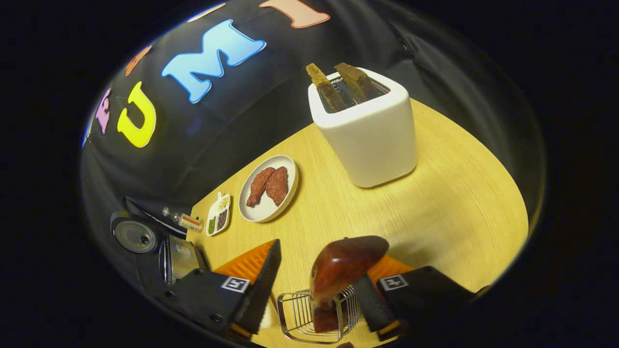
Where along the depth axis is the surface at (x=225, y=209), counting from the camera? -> Roughly 17.8 inches from the viewpoint.
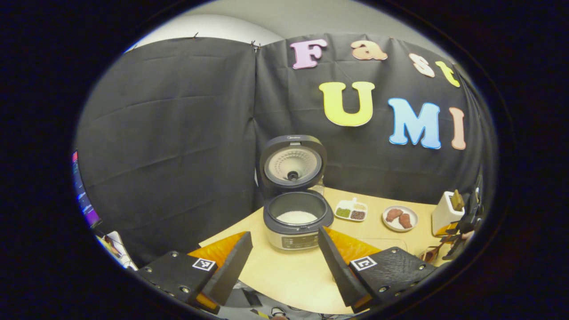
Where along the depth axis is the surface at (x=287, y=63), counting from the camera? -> Roughly 32.4 inches from the viewpoint.
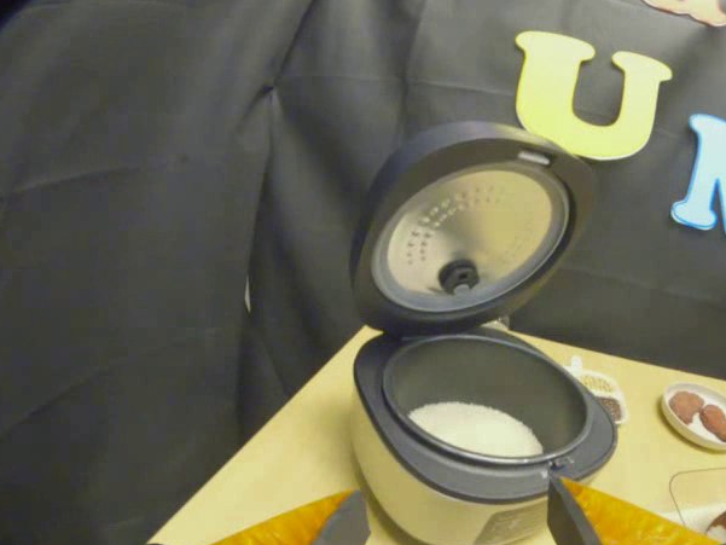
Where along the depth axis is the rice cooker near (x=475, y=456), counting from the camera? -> Roughly 10.1 inches from the viewpoint.
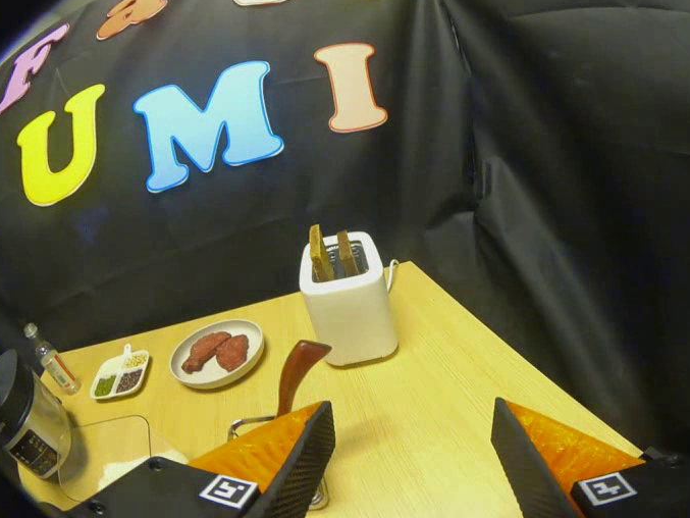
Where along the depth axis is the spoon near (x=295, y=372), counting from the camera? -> Roughly 11.3 inches from the viewpoint.
